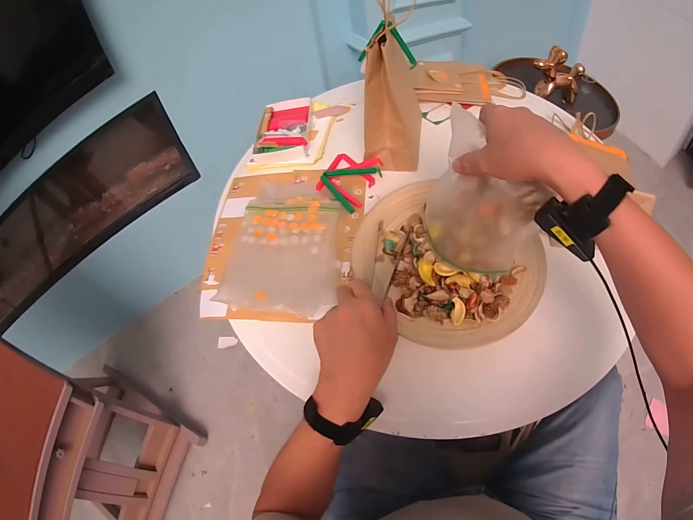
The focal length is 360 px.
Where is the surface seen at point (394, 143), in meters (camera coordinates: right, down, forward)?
(0.086, -0.221, 0.652)

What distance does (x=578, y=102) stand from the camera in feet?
3.34

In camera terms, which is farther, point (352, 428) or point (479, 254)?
point (479, 254)

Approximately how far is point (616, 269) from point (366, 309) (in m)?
0.27

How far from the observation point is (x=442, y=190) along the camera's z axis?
17.88 inches

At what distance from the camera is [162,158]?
3.212 ft

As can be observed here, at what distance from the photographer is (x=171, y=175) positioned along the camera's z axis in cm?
103.5

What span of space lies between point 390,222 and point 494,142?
10.79 inches

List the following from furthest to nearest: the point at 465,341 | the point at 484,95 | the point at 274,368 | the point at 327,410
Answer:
the point at 484,95, the point at 274,368, the point at 465,341, the point at 327,410

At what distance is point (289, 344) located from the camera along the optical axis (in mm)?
530

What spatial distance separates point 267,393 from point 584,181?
1.12m

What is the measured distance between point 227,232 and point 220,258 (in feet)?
0.18

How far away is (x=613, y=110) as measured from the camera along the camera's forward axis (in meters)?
0.96

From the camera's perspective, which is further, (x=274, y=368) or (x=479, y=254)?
(x=274, y=368)

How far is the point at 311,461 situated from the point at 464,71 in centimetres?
94.9

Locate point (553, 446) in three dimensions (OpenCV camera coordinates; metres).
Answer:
(0.344, 0.327, 0.481)

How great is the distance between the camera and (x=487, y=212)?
0.41 meters

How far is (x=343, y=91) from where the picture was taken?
3.012 feet

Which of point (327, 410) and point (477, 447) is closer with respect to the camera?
point (327, 410)

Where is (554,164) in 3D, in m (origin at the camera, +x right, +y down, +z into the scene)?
(0.169, -0.080, 0.254)

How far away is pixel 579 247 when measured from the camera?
295 millimetres

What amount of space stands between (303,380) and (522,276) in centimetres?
35.9

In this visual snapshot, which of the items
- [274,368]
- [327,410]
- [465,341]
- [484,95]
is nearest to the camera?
[327,410]
